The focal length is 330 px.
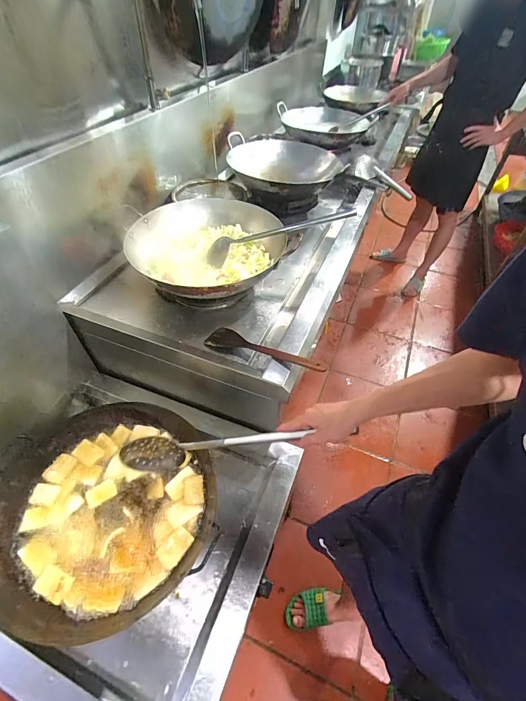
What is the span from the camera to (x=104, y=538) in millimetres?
727

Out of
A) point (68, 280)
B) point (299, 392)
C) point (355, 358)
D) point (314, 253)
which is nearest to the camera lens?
point (68, 280)

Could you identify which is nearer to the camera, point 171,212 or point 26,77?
point 26,77

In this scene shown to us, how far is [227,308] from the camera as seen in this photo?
106.0 cm

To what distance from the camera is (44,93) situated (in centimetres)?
86.8

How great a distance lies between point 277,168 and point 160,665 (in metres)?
1.86

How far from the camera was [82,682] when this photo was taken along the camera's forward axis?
647 mm

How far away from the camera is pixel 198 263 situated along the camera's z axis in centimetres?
110.8

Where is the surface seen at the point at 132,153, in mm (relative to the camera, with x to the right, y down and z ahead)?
(-490, -739, 1232)

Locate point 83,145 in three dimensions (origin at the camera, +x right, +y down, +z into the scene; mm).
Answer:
(-574, -653, 1046)

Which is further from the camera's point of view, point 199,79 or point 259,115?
point 259,115

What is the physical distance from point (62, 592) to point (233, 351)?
25.28 inches

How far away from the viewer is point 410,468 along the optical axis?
1507 millimetres

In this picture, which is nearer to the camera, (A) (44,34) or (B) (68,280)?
(A) (44,34)

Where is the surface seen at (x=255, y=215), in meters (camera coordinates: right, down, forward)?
(-0.027, -0.486, 1.183)

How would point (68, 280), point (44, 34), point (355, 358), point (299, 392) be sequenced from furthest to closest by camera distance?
1. point (355, 358)
2. point (299, 392)
3. point (68, 280)
4. point (44, 34)

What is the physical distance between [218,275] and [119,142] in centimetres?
60.3

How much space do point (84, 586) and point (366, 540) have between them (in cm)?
59.5

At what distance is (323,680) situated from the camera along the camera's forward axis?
1.03 metres

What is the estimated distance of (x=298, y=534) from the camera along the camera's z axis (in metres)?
1.30

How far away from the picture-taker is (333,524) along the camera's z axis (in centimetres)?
61.6

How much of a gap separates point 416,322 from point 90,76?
2.00 metres

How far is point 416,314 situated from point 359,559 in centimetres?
192.7
